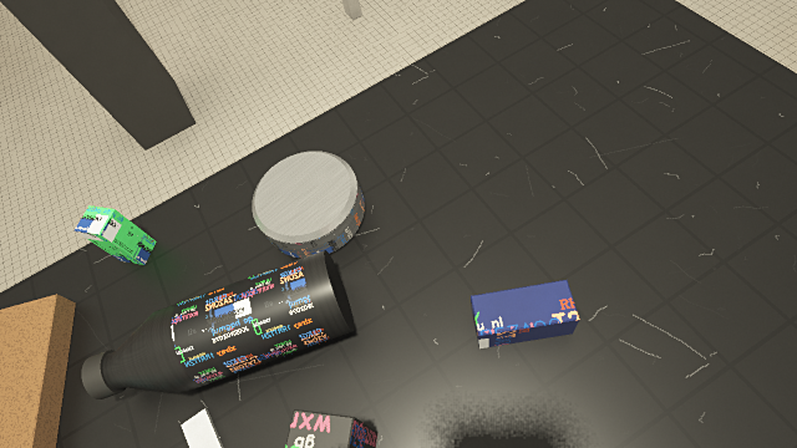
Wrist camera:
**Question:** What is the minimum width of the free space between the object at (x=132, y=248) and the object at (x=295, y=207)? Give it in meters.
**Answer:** 0.099 meters

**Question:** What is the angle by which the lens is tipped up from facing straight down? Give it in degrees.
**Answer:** 31 deg

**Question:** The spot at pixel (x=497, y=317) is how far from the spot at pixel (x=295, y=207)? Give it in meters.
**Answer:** 0.170 meters

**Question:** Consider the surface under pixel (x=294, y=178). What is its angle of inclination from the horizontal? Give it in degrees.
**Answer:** 0 deg

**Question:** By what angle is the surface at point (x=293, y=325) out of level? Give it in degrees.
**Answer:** 48 deg

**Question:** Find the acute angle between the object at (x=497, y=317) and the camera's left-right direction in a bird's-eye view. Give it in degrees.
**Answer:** 7 deg

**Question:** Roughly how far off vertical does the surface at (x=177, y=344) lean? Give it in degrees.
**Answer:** 70 deg

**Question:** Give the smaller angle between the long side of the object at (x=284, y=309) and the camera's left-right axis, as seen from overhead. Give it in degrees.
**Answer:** 18 deg

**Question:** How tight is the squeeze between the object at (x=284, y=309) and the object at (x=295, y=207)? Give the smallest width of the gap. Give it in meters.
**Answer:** 0.016 meters

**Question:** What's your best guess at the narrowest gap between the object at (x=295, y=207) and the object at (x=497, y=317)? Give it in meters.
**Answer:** 0.110 meters

